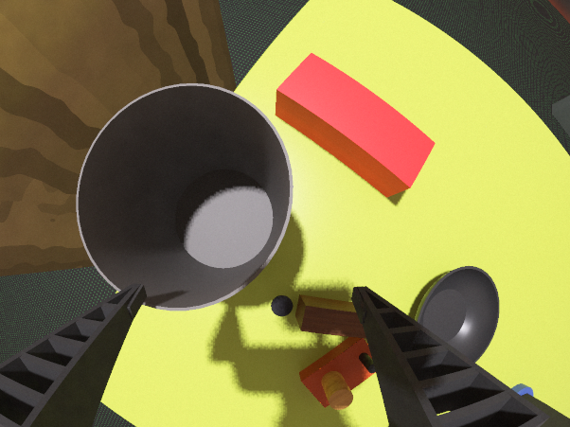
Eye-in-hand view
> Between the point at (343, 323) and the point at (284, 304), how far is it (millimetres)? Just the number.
67
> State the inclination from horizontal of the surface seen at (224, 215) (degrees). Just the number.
0
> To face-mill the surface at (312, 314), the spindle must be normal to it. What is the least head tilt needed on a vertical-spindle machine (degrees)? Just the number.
0
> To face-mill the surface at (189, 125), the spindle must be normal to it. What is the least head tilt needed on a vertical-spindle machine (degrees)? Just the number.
89
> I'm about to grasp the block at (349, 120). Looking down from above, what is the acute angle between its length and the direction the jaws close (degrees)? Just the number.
37
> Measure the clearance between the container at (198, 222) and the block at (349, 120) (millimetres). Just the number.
66
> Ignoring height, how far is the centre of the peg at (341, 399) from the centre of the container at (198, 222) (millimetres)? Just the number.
196
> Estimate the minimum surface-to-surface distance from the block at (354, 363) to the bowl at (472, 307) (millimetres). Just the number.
36
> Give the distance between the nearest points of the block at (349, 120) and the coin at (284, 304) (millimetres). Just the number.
144
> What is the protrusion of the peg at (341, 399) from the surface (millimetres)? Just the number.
39
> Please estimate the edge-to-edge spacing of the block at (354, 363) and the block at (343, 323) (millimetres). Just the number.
9
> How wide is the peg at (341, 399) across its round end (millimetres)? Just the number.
22
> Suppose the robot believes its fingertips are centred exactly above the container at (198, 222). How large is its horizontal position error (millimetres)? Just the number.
58
